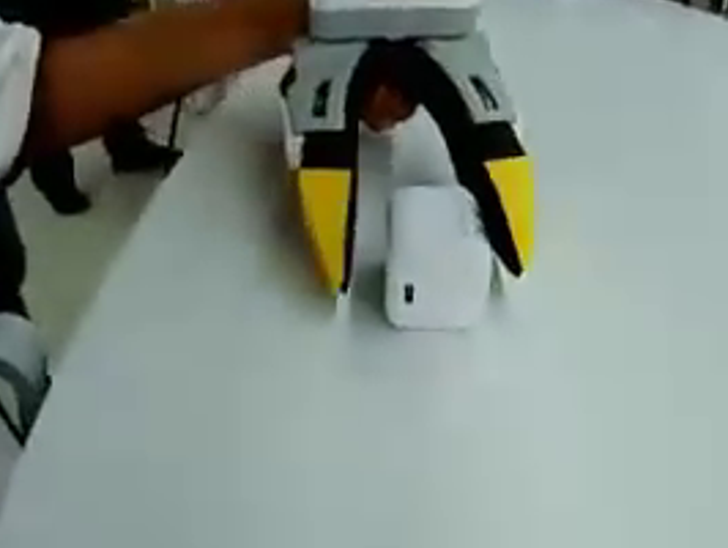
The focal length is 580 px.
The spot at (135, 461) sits 162 mm from the camera.
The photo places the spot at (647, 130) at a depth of 416 mm.
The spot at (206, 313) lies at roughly 219 mm from the camera.
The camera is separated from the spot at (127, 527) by 143 mm.
